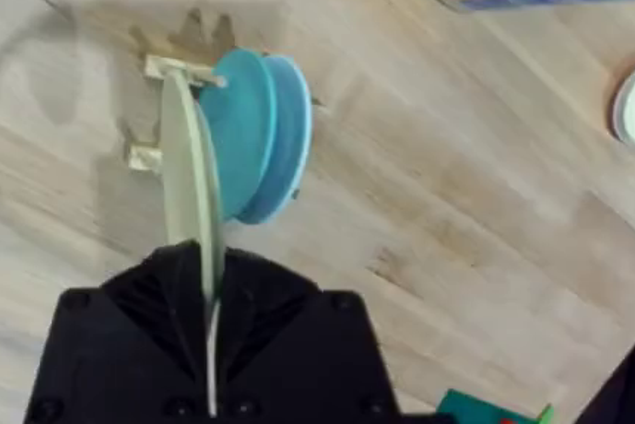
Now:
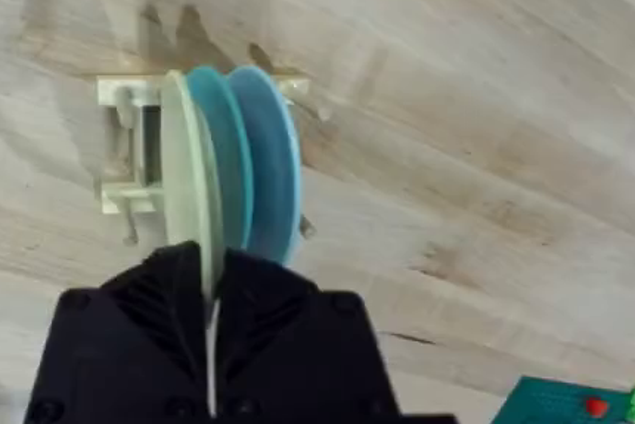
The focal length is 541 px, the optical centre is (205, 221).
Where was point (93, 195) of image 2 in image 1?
[122, 154]
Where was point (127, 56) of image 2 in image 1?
[171, 44]
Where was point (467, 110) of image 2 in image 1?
[421, 138]
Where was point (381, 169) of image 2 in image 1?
[352, 175]
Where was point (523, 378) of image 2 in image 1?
[450, 391]
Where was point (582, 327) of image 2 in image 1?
[500, 348]
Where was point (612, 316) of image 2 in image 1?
[523, 342]
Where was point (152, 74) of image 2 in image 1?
[189, 60]
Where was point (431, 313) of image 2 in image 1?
[380, 314]
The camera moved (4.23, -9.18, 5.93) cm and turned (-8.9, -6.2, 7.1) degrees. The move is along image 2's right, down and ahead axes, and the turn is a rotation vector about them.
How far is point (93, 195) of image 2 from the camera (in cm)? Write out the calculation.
Same point in image 1: (122, 154)
Lens distortion: small
With the camera's turn undone = (122, 154) rotated by (8.9, 6.2, -7.1) degrees = (166, 75)
Shift in y = 75 - 195 = -120 px
Pixels from centre = 75 - 221 = -146 px
Depth = (focal length * move down - pixels from centre * move ahead) / shift = (541 * (-9.18) - (-146) * 5.93) / (-120) = (-4966.38 - (-865.78)) / (-120) = -4100.6 / (-120) = 34.2 cm
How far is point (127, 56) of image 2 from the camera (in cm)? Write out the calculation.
Same point in image 1: (171, 44)
Lens distortion: small
With the camera's turn undone = (171, 44) rotated by (8.9, 6.2, -7.1) degrees = (201, -52)
Shift in y = -52 - 56 = -108 px
Pixels from centre = -52 - 221 = -273 px
Depth = (focal length * move down - pixels from centre * move ahead) / shift = (541 * (-9.18) - (-273) * 5.93) / (-108) = (-4966.38 - (-1618.89)) / (-108) = -3347.49 / (-108) = 31.0 cm
